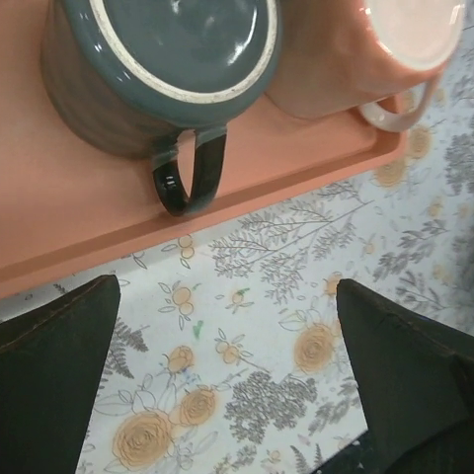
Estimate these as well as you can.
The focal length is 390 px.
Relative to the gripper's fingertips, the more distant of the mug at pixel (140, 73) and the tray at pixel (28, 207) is the tray.
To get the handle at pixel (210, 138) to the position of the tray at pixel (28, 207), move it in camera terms 95 mm to the left, 24 mm down and 41 mm forward.
